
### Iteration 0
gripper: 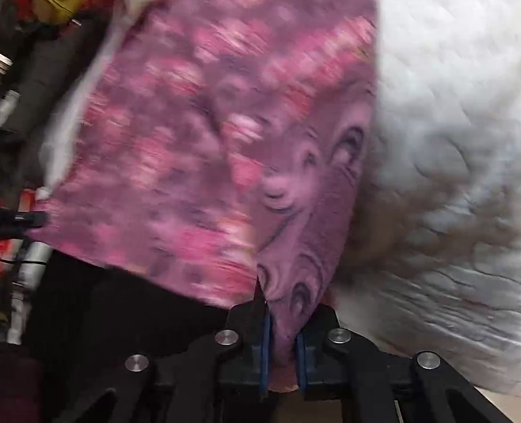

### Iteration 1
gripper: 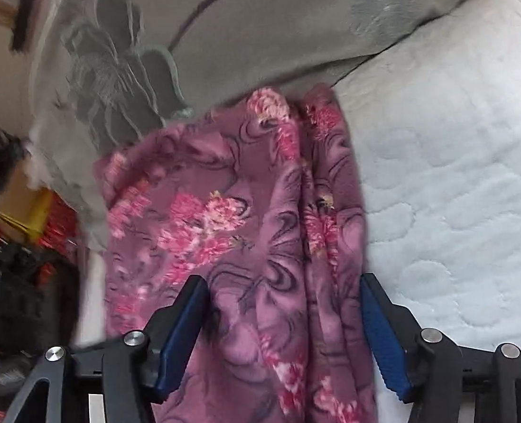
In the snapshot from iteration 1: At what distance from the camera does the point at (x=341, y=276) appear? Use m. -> 0.106
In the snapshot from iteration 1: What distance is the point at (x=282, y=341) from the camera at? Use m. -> 0.091
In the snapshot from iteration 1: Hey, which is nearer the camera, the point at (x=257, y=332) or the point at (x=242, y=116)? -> point at (x=257, y=332)
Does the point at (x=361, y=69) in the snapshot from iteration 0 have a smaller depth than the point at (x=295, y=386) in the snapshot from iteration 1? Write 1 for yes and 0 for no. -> 0
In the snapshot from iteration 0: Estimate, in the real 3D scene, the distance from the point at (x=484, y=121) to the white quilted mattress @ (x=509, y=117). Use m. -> 0.012
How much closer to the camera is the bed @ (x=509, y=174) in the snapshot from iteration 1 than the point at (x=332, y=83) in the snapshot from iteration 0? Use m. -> 0.058
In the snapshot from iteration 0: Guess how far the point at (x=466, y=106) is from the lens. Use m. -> 0.092
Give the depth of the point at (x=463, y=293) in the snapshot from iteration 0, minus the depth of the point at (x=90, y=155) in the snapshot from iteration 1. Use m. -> -0.168
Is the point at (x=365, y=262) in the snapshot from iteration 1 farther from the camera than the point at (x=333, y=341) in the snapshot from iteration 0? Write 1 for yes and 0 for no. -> 1
